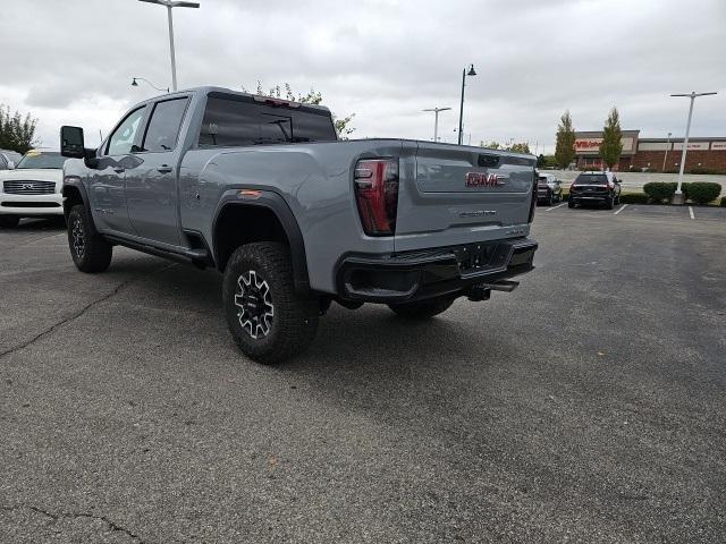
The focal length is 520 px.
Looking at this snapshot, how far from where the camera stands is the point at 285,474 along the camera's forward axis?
8.03ft

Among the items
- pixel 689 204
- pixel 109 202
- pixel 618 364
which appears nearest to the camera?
pixel 618 364

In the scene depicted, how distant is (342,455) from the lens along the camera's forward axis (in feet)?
8.63

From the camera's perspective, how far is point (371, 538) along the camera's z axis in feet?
6.72

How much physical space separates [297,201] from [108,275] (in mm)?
4297

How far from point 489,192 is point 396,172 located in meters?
0.97

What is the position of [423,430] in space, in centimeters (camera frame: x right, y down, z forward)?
(33, 87, 289)

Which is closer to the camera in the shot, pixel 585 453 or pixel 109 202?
pixel 585 453

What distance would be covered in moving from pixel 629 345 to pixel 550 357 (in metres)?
0.89

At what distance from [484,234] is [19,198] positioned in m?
10.5

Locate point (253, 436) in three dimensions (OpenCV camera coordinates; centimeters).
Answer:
(-58, 87, 277)

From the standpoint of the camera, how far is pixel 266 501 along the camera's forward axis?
2.24 m

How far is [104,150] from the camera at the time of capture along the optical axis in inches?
227

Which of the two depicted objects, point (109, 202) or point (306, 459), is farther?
point (109, 202)

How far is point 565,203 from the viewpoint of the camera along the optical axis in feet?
90.9

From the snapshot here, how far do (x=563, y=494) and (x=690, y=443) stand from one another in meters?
0.99

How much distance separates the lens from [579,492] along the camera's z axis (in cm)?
238

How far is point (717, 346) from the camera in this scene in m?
4.51

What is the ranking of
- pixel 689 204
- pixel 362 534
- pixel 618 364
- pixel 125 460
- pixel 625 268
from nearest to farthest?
1. pixel 362 534
2. pixel 125 460
3. pixel 618 364
4. pixel 625 268
5. pixel 689 204

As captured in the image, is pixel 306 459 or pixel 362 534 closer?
pixel 362 534

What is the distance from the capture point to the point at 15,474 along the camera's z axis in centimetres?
237

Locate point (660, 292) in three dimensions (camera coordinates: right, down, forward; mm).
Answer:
(3735, 263, 6578)

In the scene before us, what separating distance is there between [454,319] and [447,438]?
2318 mm
